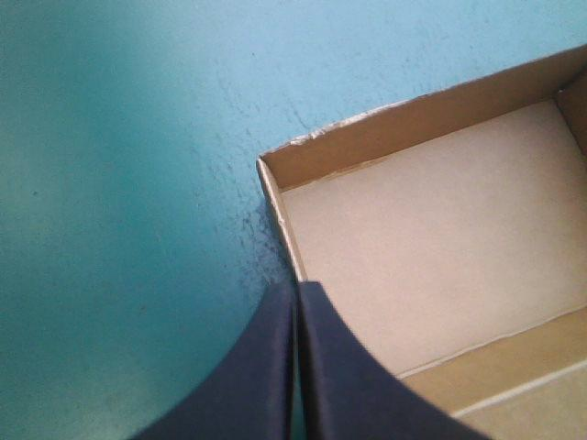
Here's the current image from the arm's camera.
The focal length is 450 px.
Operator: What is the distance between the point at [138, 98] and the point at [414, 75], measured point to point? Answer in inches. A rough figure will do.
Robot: 10 inches
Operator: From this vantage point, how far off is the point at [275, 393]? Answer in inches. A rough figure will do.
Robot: 3 inches
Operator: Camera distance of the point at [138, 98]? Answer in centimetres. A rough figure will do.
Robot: 41 centimetres
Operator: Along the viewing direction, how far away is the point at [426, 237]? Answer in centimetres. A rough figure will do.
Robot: 37 centimetres
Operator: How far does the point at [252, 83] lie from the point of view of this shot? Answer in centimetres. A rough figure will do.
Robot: 42 centimetres
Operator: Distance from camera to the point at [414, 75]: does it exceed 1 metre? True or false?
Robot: false
